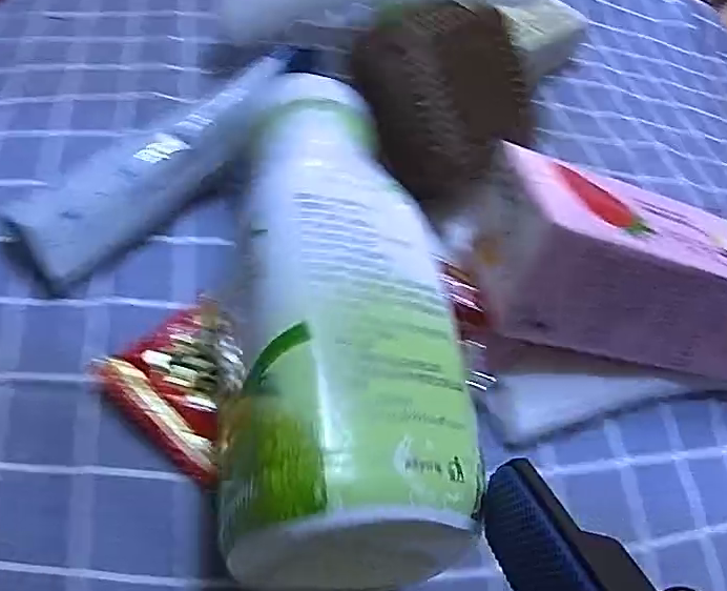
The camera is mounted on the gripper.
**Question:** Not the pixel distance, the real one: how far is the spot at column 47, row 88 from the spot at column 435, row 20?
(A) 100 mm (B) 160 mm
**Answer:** B

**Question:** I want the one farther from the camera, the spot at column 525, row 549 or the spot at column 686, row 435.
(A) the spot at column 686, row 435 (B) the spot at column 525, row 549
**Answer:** A

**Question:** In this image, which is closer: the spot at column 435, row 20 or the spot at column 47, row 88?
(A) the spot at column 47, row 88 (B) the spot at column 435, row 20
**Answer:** B

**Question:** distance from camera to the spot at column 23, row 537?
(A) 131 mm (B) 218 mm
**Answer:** A

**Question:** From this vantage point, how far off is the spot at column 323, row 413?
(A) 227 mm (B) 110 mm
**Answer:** B

